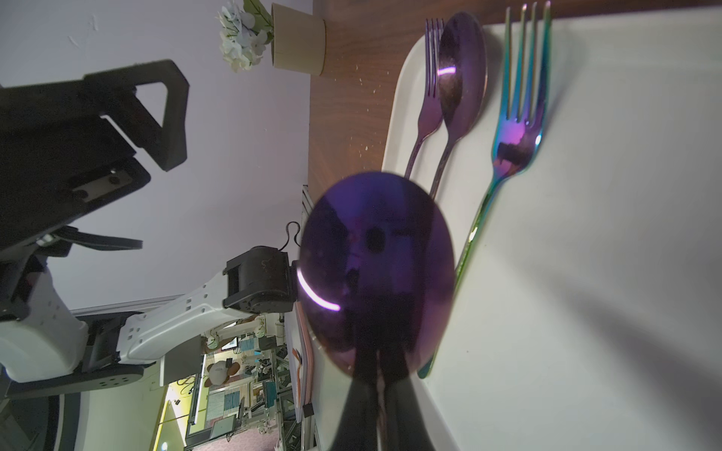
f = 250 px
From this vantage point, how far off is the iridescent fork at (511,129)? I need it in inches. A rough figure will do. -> 4 inches
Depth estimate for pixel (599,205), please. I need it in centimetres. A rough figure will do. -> 9 centimetres
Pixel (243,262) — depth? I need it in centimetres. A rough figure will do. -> 38 centimetres
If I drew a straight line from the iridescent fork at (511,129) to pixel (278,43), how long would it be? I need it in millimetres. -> 423 millimetres
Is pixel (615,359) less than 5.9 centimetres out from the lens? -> no
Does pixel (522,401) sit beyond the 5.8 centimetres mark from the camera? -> yes
